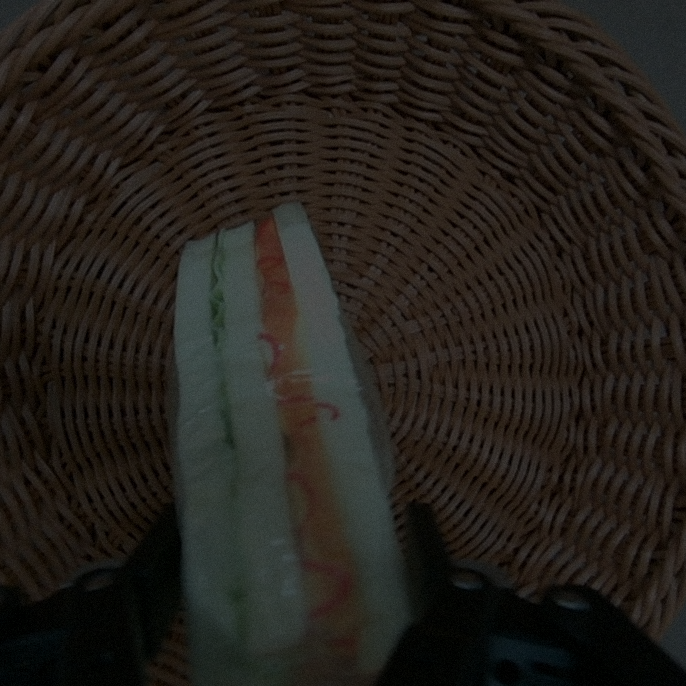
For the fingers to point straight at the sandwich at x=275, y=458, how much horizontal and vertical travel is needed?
left 0.6 cm; up 2.8 cm
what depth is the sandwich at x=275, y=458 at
14.1 cm
